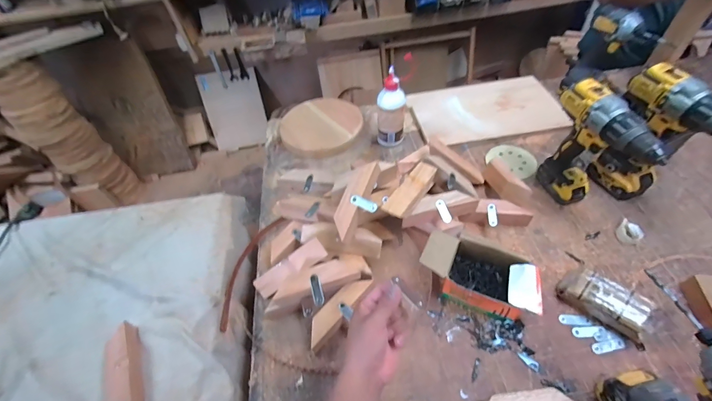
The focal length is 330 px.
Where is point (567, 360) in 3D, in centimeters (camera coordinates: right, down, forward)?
(35.2, 26.6, 54.2)

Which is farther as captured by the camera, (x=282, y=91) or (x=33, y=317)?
(x=282, y=91)

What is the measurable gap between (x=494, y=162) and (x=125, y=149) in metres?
2.038

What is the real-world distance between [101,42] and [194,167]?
0.797 metres

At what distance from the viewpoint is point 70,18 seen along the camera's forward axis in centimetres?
149.7

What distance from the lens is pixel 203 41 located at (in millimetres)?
1621

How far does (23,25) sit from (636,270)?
227.8 cm

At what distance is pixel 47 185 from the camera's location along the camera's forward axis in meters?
1.676

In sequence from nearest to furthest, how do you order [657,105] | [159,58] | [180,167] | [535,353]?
[535,353] → [657,105] → [159,58] → [180,167]

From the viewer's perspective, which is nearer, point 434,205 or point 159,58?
point 434,205

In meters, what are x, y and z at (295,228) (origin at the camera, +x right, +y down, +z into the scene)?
(-0.132, 0.060, 0.709)

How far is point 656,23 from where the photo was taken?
3.492 ft

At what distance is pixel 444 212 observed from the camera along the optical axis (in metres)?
0.649

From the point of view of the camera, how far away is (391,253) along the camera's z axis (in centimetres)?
70.2

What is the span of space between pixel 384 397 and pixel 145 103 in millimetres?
1979

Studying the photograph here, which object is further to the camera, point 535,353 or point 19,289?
point 19,289

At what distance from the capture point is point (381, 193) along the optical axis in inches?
27.28

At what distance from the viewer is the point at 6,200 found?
1.582 m

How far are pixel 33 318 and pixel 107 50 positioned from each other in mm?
1479

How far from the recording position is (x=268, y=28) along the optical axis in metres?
1.635

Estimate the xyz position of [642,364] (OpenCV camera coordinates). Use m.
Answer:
(0.463, 0.265, 0.526)

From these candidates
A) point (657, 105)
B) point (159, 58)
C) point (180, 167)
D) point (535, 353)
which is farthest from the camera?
point (180, 167)

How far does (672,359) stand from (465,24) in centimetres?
188.6
